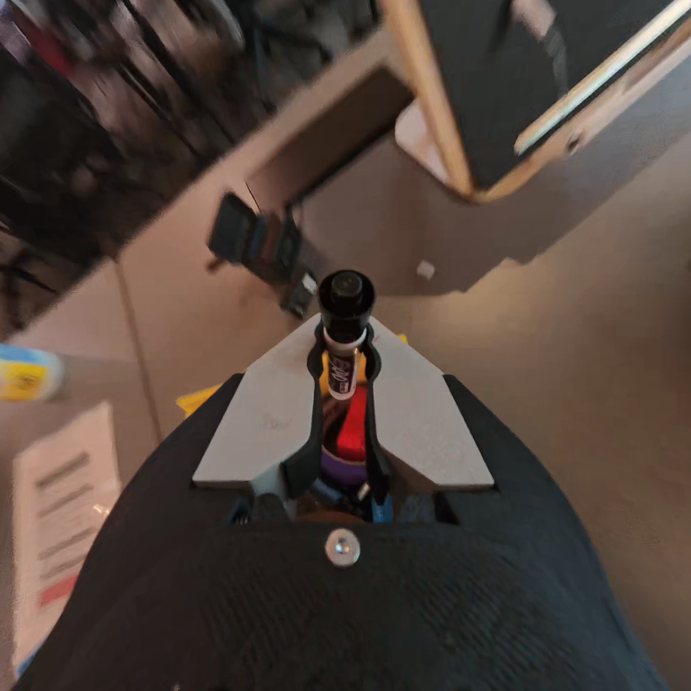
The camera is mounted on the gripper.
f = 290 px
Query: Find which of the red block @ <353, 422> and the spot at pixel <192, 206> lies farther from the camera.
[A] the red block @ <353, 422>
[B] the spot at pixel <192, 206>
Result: B
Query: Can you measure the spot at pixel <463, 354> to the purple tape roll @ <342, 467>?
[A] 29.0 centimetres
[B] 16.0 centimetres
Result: B
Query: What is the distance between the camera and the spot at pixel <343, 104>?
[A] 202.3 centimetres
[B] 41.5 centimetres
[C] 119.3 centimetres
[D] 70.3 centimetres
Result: B
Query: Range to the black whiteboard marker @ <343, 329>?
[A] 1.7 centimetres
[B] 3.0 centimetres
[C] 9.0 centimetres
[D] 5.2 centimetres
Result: C
